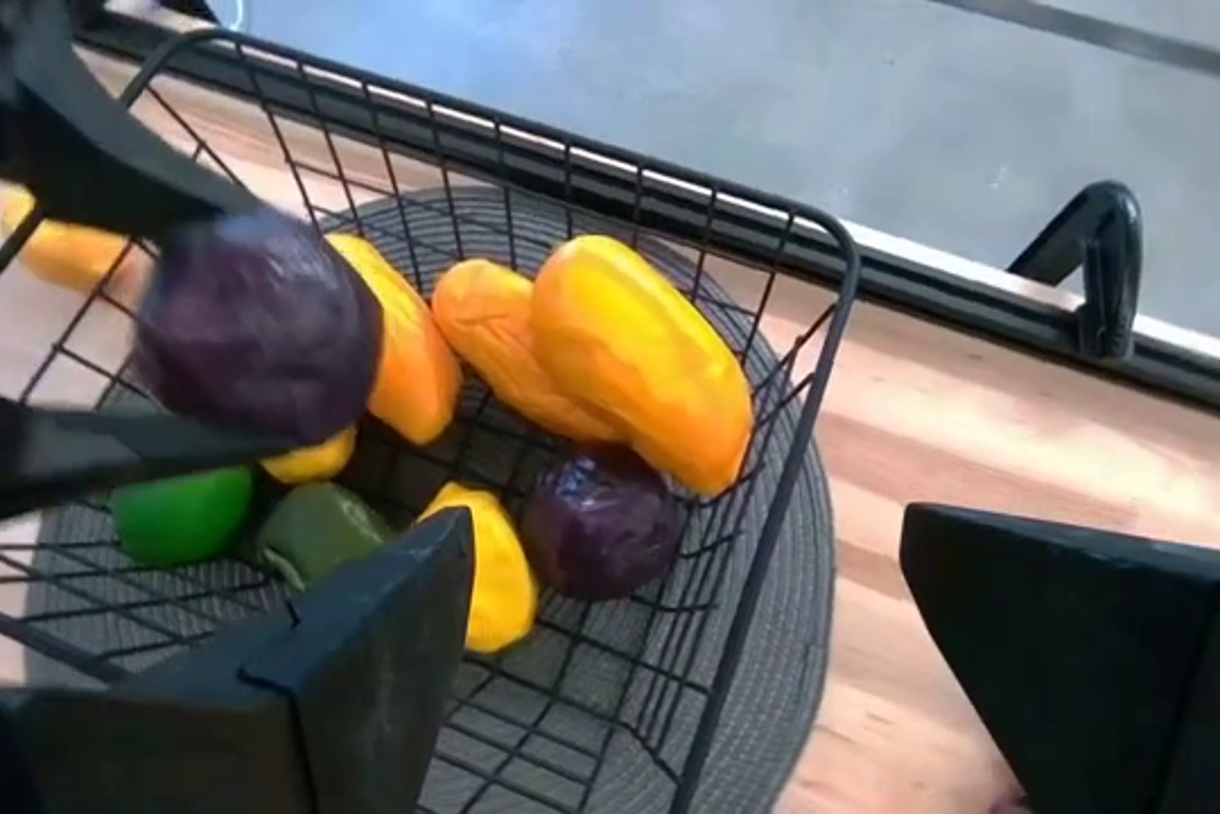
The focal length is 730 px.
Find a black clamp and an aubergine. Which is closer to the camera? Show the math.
Black clamp: at (1092, 238), depth ≈ 36.7 cm
Aubergine: at (258, 326), depth ≈ 17.5 cm
Depths: 17.5 < 36.7
Answer: aubergine
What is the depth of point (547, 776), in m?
0.306
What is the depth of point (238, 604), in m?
0.331
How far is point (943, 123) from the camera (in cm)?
142.6
